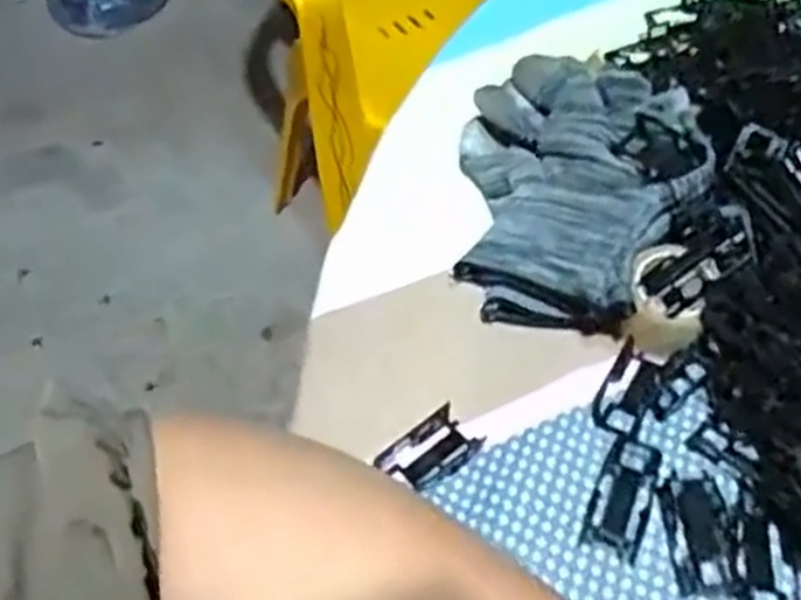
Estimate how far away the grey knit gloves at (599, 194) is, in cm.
38.7
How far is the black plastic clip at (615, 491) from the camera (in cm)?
30.3
